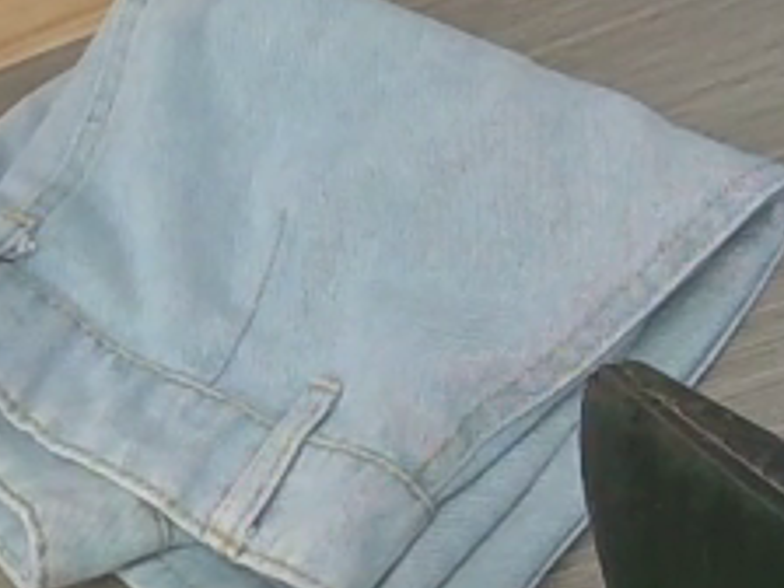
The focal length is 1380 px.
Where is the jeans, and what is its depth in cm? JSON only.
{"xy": [236, 330], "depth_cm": 42.9}
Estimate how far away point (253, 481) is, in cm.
39.0
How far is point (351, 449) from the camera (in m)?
0.378
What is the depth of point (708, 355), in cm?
37.7
